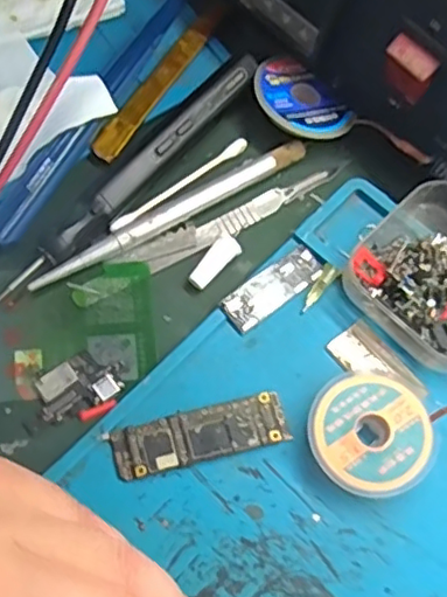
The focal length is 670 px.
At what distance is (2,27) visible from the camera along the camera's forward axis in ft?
0.989

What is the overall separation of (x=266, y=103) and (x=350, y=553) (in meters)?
0.180

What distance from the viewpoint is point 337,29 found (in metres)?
0.269

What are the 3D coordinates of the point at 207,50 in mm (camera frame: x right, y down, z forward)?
(-8, -109, 312)

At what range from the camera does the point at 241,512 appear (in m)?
0.233

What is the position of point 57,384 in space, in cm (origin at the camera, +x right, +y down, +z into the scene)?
(-6.3, 3.3, 24.6)

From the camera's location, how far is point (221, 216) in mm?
284

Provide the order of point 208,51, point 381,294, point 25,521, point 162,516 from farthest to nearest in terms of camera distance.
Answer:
point 208,51, point 381,294, point 162,516, point 25,521

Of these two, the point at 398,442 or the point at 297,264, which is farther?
the point at 297,264

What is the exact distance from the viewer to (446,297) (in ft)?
0.835

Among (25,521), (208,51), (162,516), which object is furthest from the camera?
(208,51)

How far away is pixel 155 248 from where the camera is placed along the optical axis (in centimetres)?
27.3

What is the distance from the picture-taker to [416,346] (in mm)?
260

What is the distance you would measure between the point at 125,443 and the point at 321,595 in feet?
0.287

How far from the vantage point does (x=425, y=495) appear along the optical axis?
24.2cm

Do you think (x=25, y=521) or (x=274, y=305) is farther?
(x=274, y=305)

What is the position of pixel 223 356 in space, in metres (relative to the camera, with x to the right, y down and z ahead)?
(0.000, 0.023, 0.257)

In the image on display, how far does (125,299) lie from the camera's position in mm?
264

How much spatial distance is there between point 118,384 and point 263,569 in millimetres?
86

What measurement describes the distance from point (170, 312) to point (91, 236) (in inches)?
1.72

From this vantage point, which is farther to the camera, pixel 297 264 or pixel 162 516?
pixel 297 264

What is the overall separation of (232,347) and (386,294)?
62 millimetres

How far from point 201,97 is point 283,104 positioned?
0.034 m
